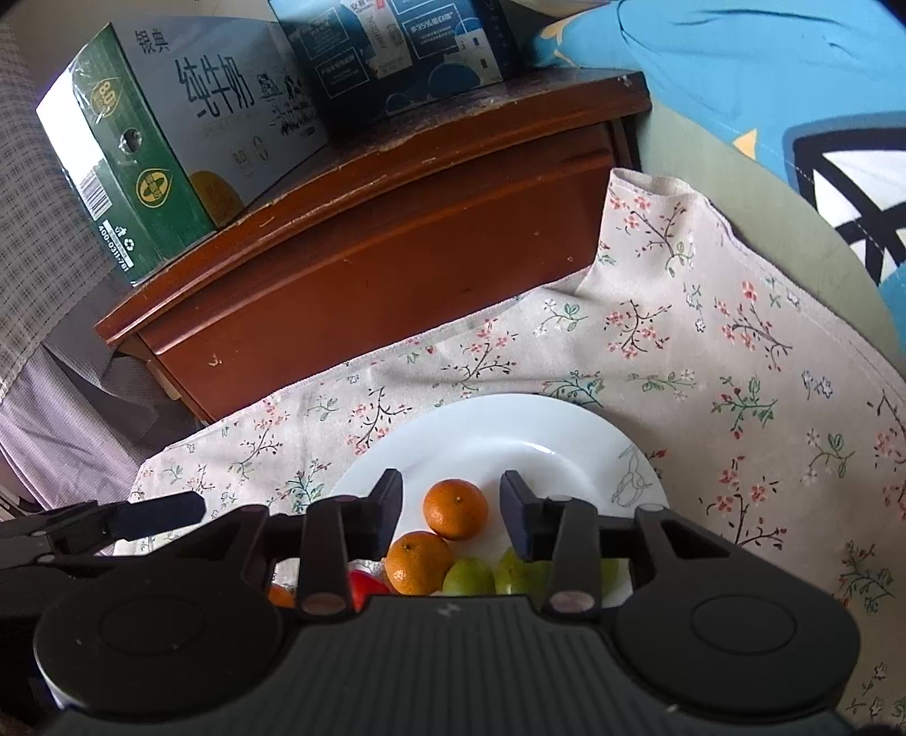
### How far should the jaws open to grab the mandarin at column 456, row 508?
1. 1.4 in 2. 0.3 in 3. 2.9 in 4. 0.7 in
1

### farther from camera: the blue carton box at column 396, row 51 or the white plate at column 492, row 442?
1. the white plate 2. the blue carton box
2

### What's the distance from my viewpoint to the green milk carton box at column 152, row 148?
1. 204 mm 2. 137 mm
1

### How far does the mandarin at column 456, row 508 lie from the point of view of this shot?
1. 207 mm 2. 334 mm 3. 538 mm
1

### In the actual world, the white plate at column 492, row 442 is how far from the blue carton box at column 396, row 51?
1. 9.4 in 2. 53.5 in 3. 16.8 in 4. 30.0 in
3

